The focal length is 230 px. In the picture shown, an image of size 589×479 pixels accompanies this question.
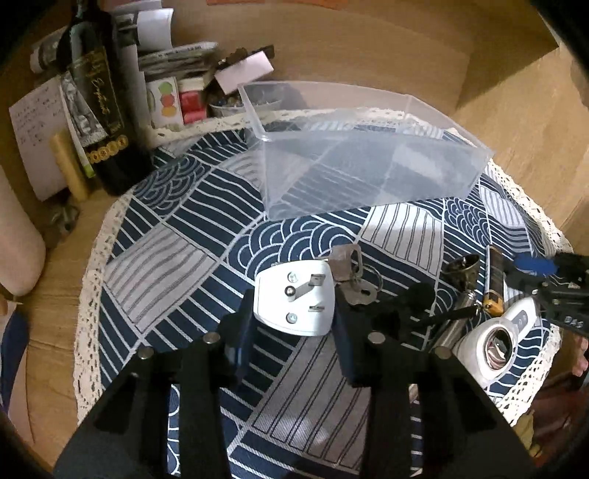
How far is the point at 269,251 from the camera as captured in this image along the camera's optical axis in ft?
0.496

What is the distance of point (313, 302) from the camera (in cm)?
9.9

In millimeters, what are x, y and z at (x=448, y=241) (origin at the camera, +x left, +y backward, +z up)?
(-141, -172, -3)

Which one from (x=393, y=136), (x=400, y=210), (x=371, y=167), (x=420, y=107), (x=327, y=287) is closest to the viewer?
(x=327, y=287)

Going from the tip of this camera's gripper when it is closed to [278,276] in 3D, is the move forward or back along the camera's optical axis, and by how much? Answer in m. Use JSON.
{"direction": "back", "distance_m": 0.028}

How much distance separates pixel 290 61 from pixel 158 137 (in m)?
0.228

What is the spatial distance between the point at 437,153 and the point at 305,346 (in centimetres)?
17.6

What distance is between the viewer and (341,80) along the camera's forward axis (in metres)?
0.309

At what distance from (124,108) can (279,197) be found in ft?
0.611

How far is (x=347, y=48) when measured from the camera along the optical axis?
263 mm

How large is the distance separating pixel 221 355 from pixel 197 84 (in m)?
0.264

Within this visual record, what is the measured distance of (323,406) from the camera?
9.2 centimetres

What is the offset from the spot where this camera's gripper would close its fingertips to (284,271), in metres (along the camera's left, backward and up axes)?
(0.005, 0.027, 0.020)

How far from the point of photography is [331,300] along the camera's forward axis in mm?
100

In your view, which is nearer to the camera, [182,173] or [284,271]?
[284,271]

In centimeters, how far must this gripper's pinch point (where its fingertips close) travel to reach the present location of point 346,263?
4.0

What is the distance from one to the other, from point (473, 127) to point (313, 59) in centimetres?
35.8

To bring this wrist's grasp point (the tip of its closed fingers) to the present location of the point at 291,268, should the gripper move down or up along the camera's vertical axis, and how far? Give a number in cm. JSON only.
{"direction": "up", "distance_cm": 2.1}

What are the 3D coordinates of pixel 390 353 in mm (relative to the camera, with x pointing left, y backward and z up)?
(-32, -64, -38)

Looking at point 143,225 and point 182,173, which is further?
point 182,173

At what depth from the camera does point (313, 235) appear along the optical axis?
0.162 m

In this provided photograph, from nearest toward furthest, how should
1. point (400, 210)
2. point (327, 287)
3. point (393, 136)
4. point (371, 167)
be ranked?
point (327, 287), point (393, 136), point (371, 167), point (400, 210)

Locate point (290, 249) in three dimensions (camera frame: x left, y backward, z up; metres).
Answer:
(0.003, -0.153, -0.008)

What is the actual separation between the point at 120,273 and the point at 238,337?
115 millimetres

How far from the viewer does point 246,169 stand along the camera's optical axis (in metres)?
0.201

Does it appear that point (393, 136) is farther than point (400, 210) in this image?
No

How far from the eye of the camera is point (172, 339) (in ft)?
0.341
